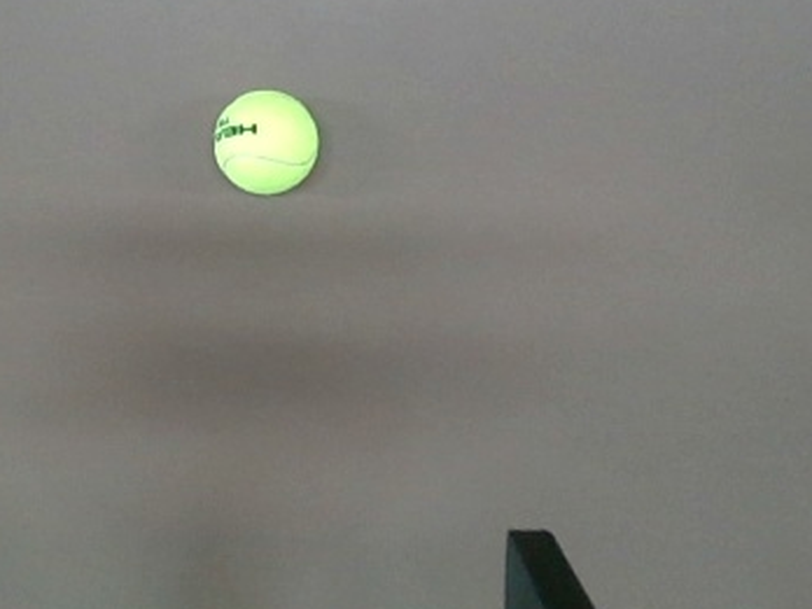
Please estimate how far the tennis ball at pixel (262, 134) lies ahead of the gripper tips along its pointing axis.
15 inches
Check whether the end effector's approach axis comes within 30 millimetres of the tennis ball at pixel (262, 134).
no
